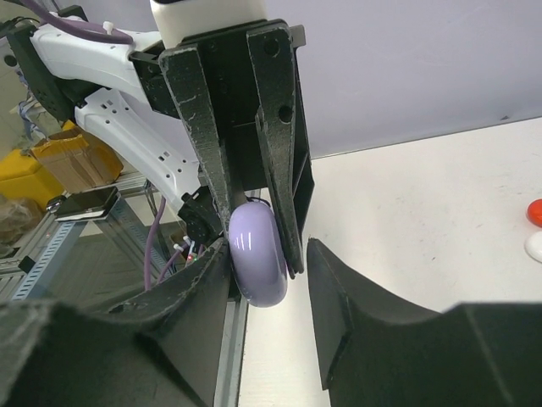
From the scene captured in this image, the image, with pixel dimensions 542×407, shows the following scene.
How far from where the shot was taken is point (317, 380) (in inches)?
15.34

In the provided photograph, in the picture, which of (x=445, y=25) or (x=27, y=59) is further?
(x=445, y=25)

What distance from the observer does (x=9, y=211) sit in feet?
7.319

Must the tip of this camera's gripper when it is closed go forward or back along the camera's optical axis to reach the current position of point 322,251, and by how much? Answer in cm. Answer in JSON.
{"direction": "back", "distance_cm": 2.6}

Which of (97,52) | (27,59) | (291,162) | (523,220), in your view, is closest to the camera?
(291,162)

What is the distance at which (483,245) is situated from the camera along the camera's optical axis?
1.504 feet

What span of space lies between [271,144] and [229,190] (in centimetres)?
3.2

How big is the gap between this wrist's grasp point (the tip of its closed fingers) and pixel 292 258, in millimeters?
19

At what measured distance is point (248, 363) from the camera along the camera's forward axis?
16.80 inches

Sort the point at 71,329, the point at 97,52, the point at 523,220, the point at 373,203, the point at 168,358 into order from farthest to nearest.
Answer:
1. the point at 373,203
2. the point at 523,220
3. the point at 97,52
4. the point at 168,358
5. the point at 71,329

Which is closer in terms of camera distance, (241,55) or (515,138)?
(241,55)

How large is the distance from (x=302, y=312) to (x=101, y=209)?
555mm

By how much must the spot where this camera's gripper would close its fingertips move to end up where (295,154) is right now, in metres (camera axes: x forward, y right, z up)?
(0.051, 0.015, 0.049)

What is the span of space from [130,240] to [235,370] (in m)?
0.536

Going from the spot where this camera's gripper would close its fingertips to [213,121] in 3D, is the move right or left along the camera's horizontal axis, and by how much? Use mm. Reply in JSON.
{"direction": "left", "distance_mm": 29}

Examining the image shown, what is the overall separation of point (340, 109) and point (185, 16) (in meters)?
0.602

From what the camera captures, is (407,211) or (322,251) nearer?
(322,251)

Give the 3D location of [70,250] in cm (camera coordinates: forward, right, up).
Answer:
(74.4, -45.9, -10.2)

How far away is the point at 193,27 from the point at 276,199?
10.0 centimetres

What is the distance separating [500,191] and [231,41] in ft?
1.719

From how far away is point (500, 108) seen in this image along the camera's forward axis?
70.2cm

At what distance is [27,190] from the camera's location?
2305mm

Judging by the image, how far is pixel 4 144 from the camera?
7.890 feet

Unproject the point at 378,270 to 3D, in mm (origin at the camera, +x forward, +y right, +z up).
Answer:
(473, 153, -93)

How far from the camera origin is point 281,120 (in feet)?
0.559

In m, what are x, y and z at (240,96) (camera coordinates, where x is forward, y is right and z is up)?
(0.186, -0.018, 0.062)

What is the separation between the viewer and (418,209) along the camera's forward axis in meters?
0.536
